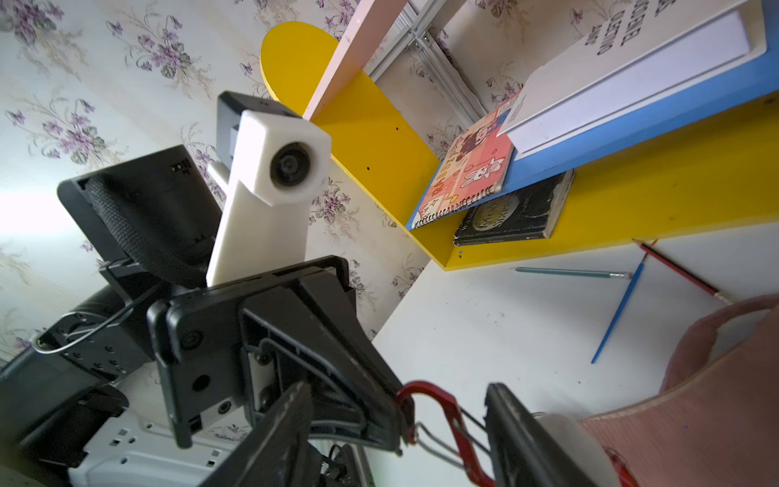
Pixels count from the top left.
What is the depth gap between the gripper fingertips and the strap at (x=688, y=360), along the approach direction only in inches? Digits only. 4.1
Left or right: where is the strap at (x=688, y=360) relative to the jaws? right
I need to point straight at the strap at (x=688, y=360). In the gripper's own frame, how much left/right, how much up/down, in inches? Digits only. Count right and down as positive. (9.8, 3.9)
